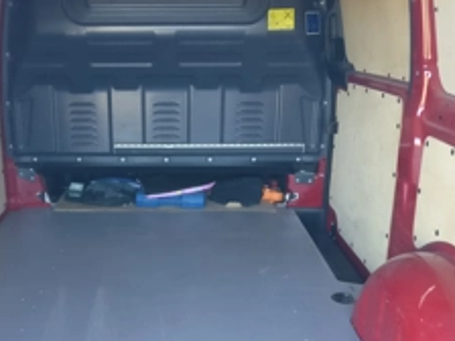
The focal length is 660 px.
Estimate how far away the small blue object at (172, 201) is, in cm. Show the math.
Opposite edges: (136, 199), (206, 199)
Physical size ~ 37.9 cm
Size in the image = 206 - 136 = 70 px
Depth = focal length * physical size / size in the image = 660 * 37.9 / 70 = 357.3 cm
